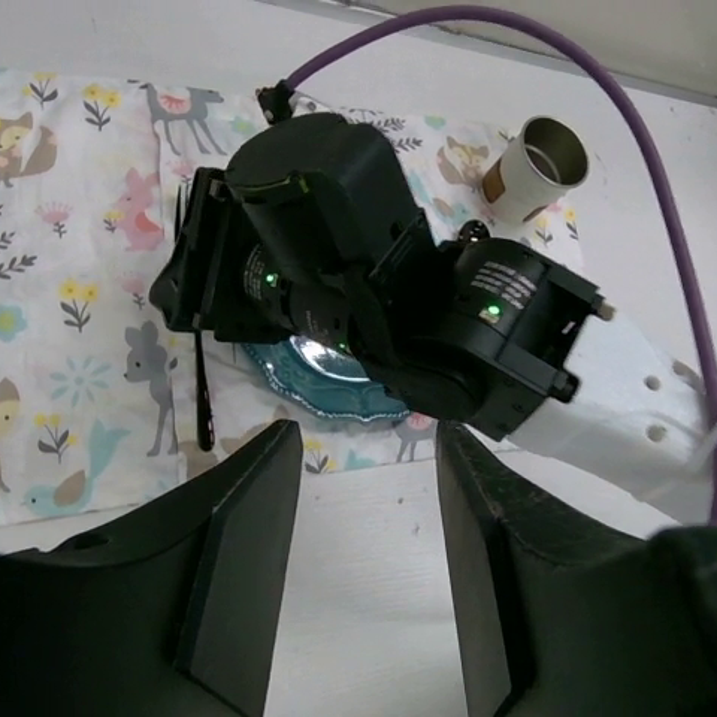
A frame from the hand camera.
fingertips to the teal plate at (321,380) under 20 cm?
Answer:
No
